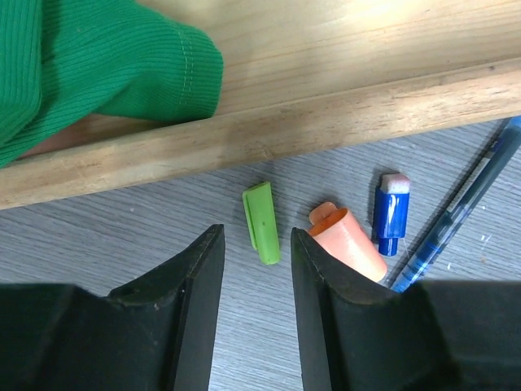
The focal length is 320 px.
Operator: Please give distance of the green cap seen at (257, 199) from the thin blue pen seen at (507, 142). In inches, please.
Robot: 4.6 in
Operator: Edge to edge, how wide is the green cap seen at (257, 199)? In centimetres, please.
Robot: 1.4 cm
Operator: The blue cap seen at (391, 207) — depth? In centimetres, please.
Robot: 15.0 cm
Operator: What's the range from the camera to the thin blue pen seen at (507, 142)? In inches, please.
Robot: 5.7 in
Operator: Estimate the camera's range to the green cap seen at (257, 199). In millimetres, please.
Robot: 151 mm
